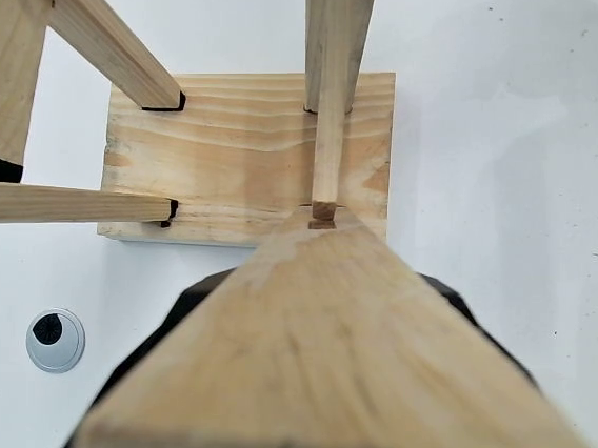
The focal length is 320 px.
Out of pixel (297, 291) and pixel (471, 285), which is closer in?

pixel (297, 291)

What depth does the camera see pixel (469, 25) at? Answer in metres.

0.251

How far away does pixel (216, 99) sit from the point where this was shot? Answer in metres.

0.227

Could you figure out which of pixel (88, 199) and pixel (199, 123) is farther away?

pixel (199, 123)

